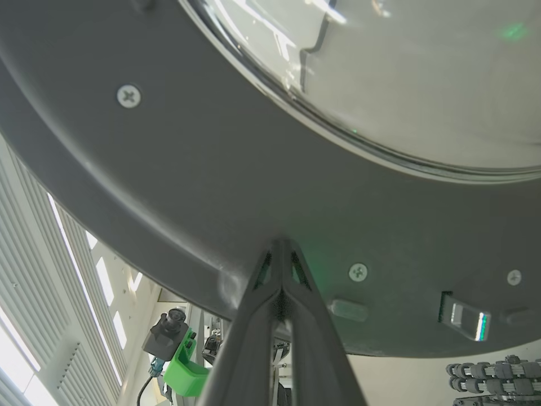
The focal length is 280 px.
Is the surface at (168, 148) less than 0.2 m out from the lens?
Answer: Yes
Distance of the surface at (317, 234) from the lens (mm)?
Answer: About 113 mm
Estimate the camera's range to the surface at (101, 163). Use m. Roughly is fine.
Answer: About 0.10 m
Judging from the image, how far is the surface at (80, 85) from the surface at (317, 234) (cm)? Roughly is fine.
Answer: About 10 cm
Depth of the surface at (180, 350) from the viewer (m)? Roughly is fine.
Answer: About 0.22 m
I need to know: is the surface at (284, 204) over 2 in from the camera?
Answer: Yes
